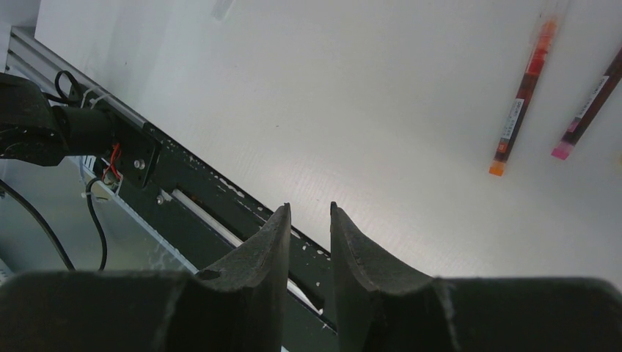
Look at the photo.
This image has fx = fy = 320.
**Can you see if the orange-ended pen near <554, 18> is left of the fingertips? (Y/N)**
N

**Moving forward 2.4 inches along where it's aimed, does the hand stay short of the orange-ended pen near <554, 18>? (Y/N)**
Y

